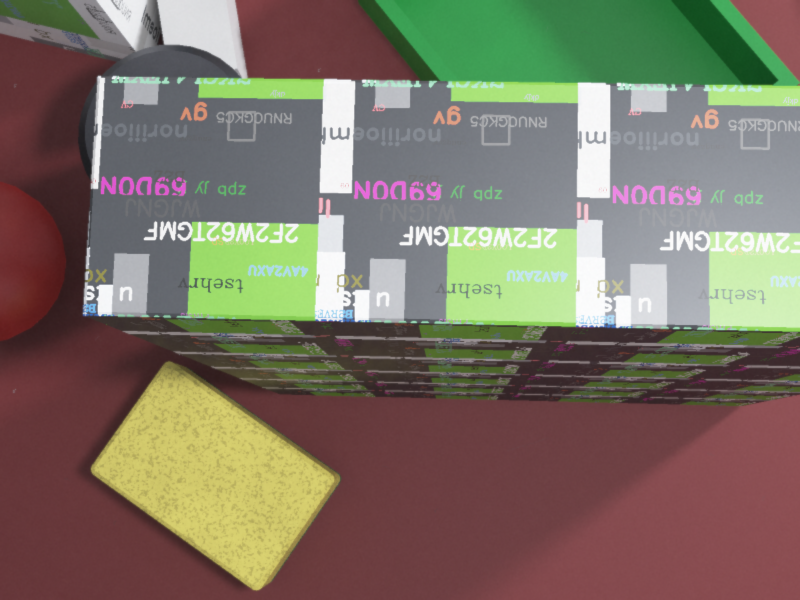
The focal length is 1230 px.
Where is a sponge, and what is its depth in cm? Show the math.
Location: (216, 475)
Edges: (129, 414), (302, 536)
Apparent span = √((302 - 129)² + (536 - 414)²) = 212 px
True span ≈ 9.5 cm
Depth = focal length × true span / apparent span = 1230 × 9.5 / 212 = 55.1 cm
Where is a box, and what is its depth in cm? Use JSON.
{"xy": [455, 236], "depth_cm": 27.2}
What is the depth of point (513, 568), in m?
0.574
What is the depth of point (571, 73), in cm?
60.1
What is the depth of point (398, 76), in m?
0.607
